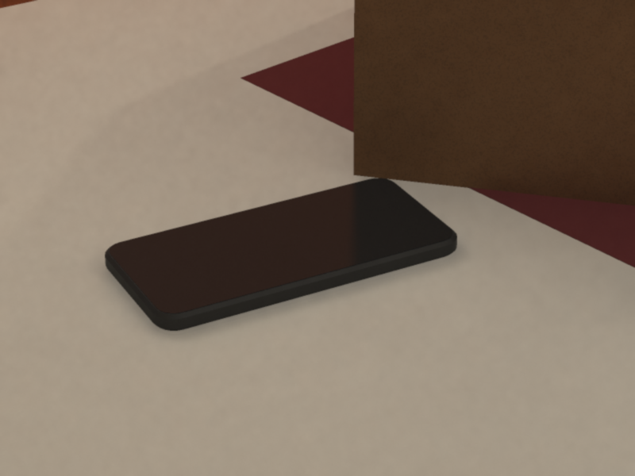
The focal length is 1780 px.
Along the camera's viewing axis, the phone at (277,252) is 773 millimetres out.
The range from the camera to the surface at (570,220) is 813 millimetres.
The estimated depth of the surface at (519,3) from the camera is 791 millimetres.
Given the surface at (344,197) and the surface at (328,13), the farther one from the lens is the surface at (328,13).
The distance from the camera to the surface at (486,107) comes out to 820 millimetres.
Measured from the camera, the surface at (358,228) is 791 millimetres away.
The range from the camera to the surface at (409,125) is 834 millimetres.
